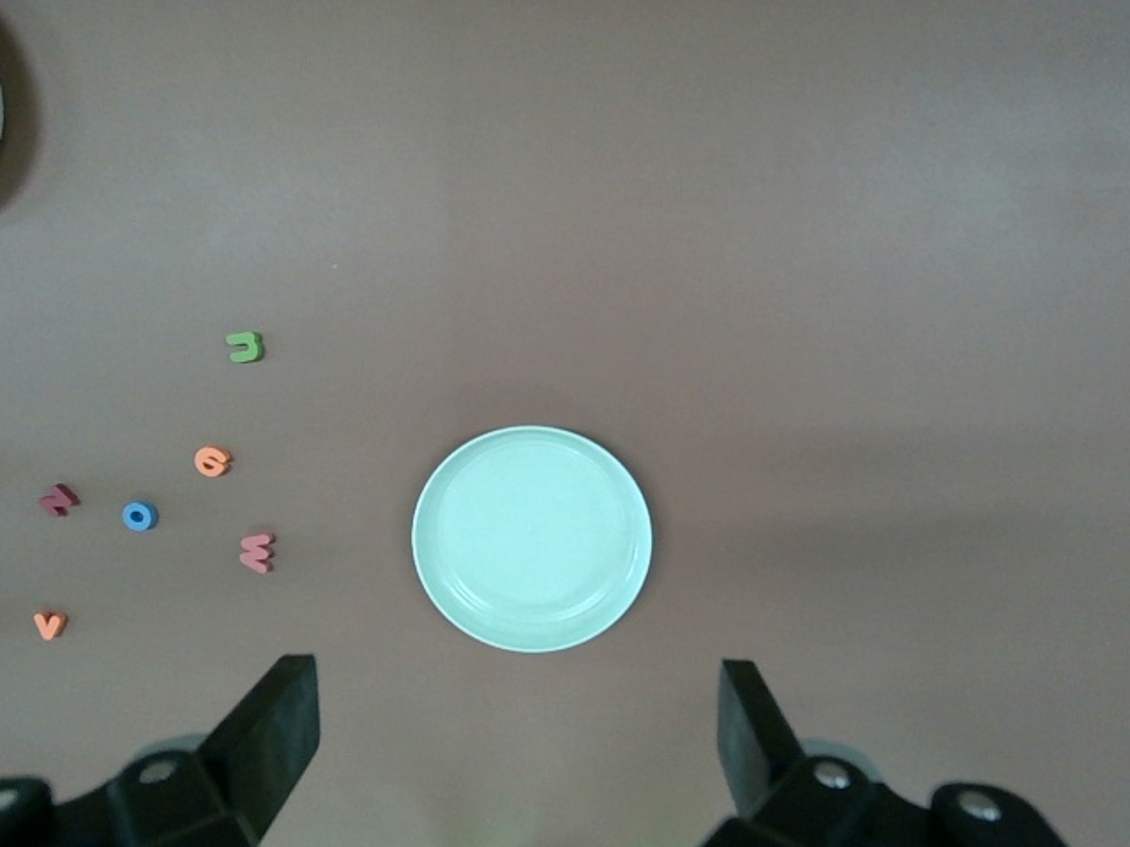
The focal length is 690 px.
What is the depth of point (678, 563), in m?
0.59
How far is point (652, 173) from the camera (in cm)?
53.1
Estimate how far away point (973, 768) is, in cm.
62.1
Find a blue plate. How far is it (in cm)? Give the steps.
Location: (532, 528)
Endpoints: (414, 539), (650, 539)
Size in the image = 650 - 414 = 236 px
True size ~ 19.7 cm
Depth = focal length * true size / size in the image = 690 * 19.7 / 236 = 57.6 cm
